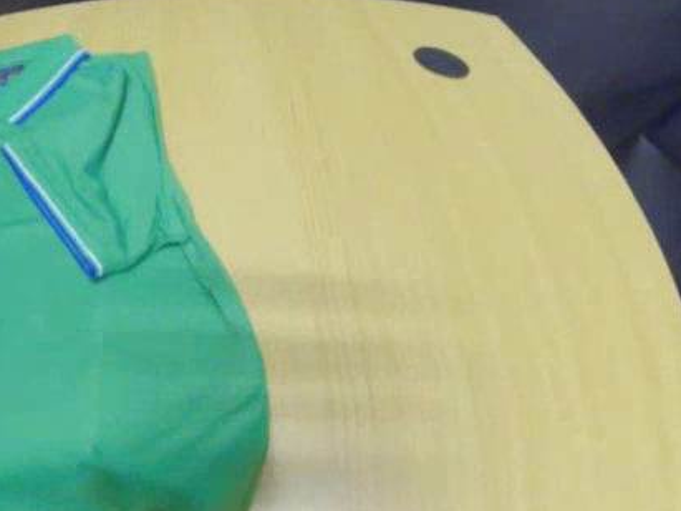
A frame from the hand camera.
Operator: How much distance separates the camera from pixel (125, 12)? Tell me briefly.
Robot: Measured from the camera, pixel (125, 12) is 48 cm away.
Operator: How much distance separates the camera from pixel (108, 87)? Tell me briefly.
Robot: Measured from the camera, pixel (108, 87) is 39 cm away.
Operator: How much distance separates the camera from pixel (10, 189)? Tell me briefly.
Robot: Measured from the camera, pixel (10, 189) is 31 cm away.
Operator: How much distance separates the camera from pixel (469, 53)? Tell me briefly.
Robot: Measured from the camera, pixel (469, 53) is 53 cm away.
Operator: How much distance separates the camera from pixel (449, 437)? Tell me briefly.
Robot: Measured from the camera, pixel (449, 437) is 28 cm away.
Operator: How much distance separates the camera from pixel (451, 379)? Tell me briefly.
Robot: Measured from the camera, pixel (451, 379) is 30 cm away.
